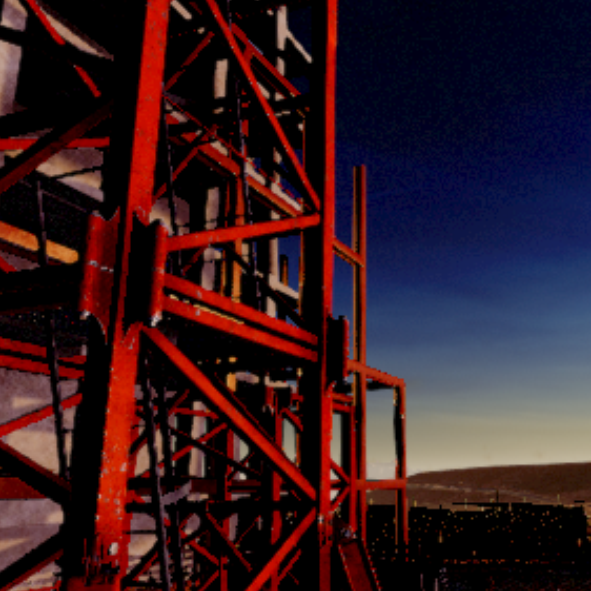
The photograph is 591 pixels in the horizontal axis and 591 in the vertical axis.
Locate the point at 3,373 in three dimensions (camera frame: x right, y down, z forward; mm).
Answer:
(-8170, 2258, 21427)

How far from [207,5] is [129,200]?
1.85m

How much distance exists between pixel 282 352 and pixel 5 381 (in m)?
18.2

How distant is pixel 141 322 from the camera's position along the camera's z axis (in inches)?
156

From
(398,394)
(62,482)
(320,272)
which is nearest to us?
(62,482)

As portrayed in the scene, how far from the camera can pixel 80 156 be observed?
2504cm

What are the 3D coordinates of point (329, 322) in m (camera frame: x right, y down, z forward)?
(0.33, 0.23, 5.84)

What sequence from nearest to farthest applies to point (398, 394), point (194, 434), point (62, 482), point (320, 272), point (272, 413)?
point (62, 482), point (320, 272), point (272, 413), point (194, 434), point (398, 394)

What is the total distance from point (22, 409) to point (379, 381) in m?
12.0

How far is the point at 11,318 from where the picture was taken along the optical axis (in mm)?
5254

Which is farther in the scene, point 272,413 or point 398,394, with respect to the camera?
point 398,394

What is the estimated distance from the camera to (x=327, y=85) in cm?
644

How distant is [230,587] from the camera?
12.6m

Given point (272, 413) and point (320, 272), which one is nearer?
point (320, 272)

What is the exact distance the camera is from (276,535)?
8.61m

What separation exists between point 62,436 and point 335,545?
224cm

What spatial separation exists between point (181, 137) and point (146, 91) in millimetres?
13006

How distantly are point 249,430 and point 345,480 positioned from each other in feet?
20.6

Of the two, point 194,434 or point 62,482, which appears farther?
point 194,434

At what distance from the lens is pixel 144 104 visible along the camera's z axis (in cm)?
413

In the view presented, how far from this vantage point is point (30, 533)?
2153 centimetres

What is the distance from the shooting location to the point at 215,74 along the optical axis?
82.6 feet

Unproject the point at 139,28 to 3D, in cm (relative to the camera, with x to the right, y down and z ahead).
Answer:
(-87, -158, 424)
